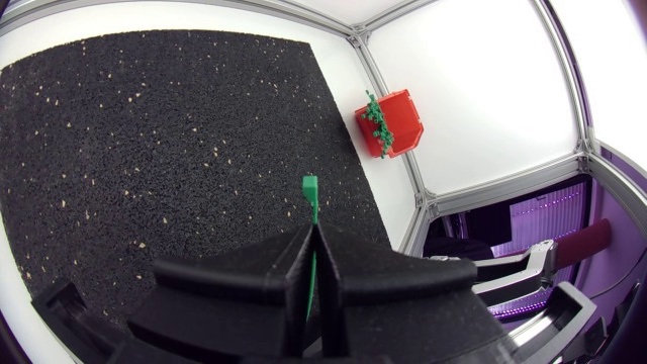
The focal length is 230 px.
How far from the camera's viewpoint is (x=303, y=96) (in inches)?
16.44

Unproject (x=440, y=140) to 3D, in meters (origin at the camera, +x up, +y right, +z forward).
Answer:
(0.091, 0.461, 0.745)

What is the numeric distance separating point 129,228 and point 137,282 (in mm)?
53

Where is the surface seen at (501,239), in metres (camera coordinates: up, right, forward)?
(-0.666, 1.690, 1.466)

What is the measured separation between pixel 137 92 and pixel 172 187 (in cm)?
11.5

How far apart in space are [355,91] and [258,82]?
1.245 ft

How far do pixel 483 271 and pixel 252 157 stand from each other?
0.48 metres

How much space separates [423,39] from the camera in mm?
657

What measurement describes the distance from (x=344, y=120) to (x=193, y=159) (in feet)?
1.25

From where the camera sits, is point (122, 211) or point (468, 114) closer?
point (122, 211)

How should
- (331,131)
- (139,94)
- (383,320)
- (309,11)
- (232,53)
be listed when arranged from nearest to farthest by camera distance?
(383,320), (139,94), (232,53), (331,131), (309,11)

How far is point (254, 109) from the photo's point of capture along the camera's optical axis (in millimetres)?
318

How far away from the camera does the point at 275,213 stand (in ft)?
0.98

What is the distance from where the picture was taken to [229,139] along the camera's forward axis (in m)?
0.27

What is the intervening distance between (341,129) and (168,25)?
1.275 feet

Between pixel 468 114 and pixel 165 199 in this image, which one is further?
pixel 468 114

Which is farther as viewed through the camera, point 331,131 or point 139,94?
point 331,131

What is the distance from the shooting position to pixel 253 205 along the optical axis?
27.5 cm

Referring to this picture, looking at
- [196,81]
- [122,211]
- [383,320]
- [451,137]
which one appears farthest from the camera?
[451,137]

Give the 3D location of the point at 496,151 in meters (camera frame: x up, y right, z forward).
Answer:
(0.050, 0.654, 0.628)

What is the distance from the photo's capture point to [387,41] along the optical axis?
2.395 ft

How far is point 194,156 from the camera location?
0.23m

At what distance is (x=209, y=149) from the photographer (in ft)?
0.81
